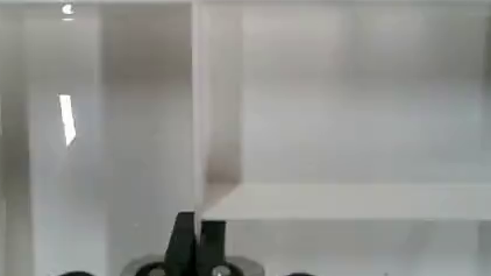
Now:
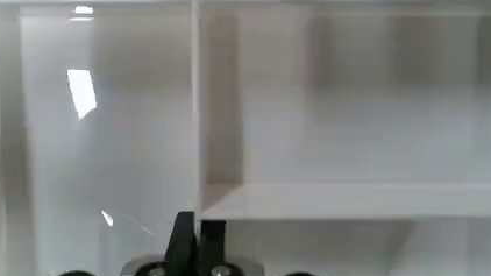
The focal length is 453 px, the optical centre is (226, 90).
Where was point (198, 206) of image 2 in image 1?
moved
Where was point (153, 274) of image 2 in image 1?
on the gripper
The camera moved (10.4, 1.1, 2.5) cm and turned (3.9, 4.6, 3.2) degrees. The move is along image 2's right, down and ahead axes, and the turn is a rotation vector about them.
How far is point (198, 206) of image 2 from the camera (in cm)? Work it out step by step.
In image 1: it moved, so can't triangulate
Estimated depth ~ 16.1 cm
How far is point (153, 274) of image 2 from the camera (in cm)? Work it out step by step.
In image 1: it moves with the camera, so can't triangulate
Estimated depth ~ 10.9 cm
